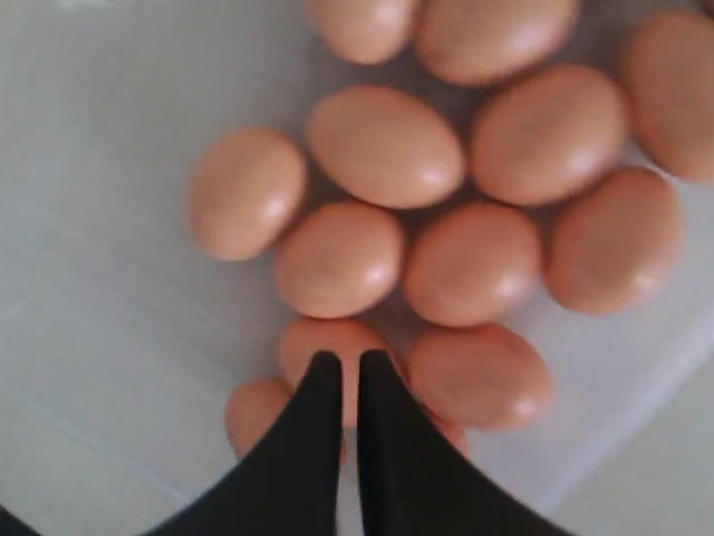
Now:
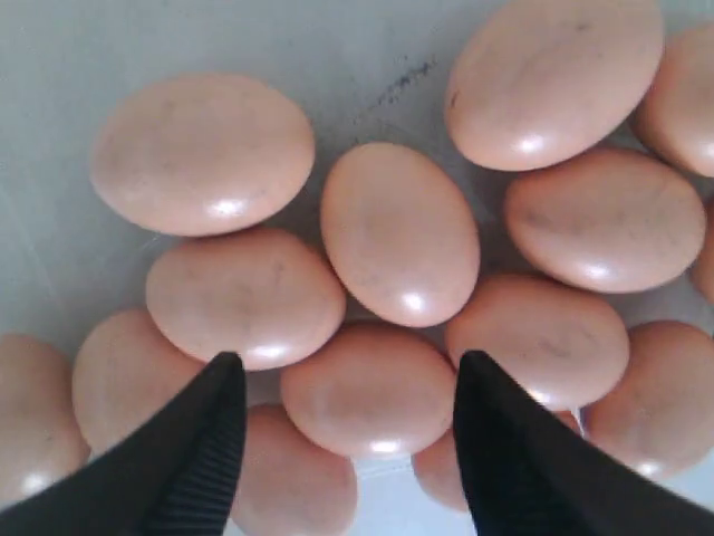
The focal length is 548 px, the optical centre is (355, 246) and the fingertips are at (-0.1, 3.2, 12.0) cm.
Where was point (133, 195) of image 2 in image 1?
[228, 244]
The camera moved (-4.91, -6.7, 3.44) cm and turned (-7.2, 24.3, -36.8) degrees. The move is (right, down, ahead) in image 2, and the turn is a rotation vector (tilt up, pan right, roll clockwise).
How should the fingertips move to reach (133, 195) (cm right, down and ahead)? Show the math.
In image 1: (228, 244)
Lens distortion: small
With the camera's turn undone = (228, 244) rotated by (7.2, -24.3, 36.8) degrees = (11, -7)
Shift in y = -7 - 195 = -202 px
Pixels from centre = -7 - 246 = -253 px
Depth = (focal length × move down - pixels from centre × move ahead) / shift = (548 × (-6.7) - (-253) × 3.44) / (-202) = (-3671.6 - (-870.32)) / (-202) = -2801.28 / (-202) = 13.9 cm
Right of the camera = (x - centre x) × depth / focal length = (133 - 355) × 13.9 / 548 = -5.6 cm
Down from the camera = (y - centre y) × depth / focal length = (195 - 246) × 13.9 / 548 = -1.3 cm
Offset = (right, down, depth) - fingertips = (-5.6, -1.3, 13.9) - (-0.1, 3.2, 12.0) = (-5.5, -4.5, 1.9) cm
Is that point where the fingertips would close? no
